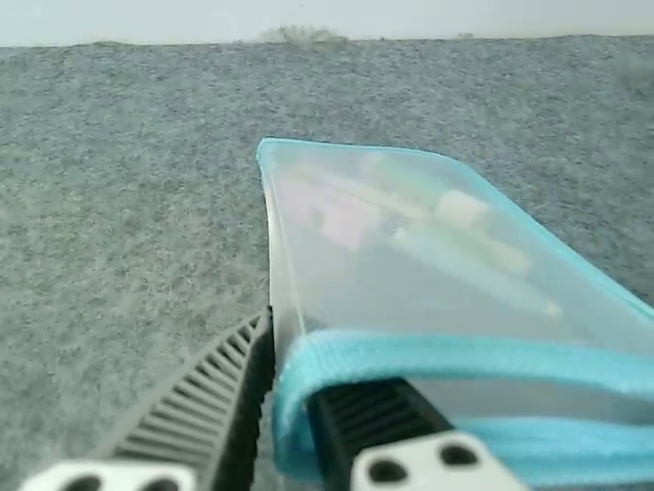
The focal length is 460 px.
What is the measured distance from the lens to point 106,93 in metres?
0.320

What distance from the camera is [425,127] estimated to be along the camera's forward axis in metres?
0.312

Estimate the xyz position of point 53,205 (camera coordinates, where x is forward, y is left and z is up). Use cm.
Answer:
(25.3, 14.9, 2.2)

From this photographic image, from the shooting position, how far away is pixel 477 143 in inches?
11.94

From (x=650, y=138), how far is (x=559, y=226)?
0.388ft

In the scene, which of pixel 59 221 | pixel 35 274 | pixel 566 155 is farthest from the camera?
pixel 566 155

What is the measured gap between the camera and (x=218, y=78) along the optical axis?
33.9 centimetres

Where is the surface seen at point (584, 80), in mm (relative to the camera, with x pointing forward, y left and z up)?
(353, -196, 126)

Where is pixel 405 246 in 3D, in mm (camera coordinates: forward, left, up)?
(217, -37, 0)

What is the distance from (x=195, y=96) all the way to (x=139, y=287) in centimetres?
16.1

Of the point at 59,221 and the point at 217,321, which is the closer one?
the point at 217,321

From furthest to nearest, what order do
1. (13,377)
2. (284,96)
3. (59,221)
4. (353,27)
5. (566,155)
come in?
(353,27) > (284,96) > (566,155) > (59,221) > (13,377)

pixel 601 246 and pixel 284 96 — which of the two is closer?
pixel 601 246

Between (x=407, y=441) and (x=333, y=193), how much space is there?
170 mm

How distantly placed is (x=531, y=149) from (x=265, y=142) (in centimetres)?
17.2

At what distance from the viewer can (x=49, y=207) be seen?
0.828 ft

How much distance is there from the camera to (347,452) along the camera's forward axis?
0.082 m

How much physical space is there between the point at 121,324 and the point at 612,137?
1.051ft

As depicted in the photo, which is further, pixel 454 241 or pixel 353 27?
pixel 353 27

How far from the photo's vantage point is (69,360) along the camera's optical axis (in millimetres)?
197

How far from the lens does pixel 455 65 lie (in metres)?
0.362

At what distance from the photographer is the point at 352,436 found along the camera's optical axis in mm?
86
